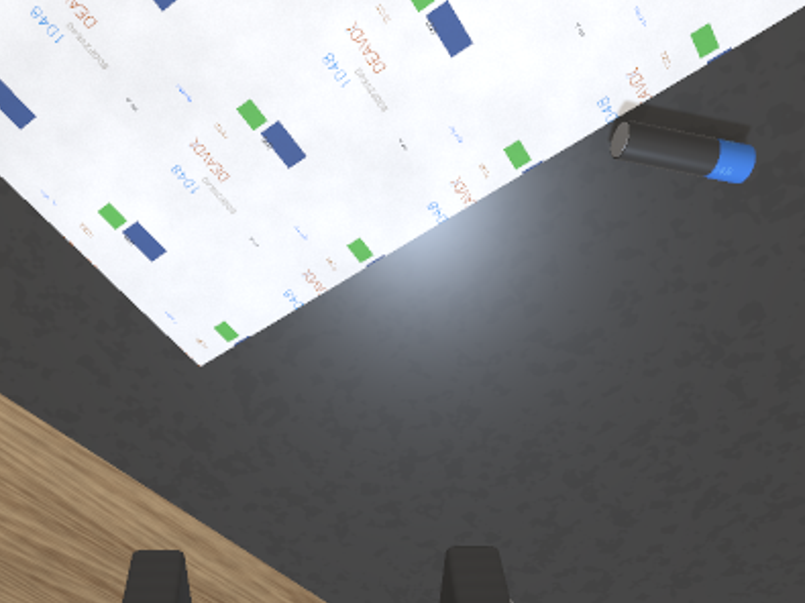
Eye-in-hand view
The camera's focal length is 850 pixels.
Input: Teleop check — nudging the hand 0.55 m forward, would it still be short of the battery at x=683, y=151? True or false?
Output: false
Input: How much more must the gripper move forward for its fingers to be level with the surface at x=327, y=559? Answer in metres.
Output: 0.265 m
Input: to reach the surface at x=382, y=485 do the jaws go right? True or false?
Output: true
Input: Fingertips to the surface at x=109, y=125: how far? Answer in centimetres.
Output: 26.6 cm
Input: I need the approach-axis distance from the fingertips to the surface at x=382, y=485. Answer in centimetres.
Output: 26.1 cm
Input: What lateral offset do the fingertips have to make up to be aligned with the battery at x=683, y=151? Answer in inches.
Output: right 5.4 in
